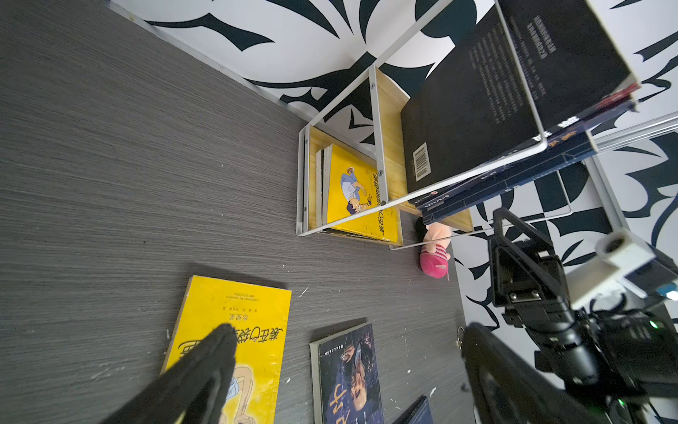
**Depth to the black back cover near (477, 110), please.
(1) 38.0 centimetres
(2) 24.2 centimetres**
2

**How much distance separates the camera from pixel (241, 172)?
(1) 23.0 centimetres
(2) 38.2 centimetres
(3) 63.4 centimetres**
2

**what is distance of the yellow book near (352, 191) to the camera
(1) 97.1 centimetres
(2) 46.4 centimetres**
2

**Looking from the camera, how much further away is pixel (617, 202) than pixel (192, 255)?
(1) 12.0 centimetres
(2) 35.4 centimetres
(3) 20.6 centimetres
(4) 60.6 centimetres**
2

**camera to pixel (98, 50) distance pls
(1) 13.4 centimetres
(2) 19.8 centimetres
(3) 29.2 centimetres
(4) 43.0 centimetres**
3

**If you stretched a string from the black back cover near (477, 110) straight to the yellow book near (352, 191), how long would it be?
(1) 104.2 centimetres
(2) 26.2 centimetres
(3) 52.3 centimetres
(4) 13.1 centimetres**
2

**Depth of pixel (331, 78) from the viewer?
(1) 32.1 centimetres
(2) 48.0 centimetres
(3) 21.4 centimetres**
2

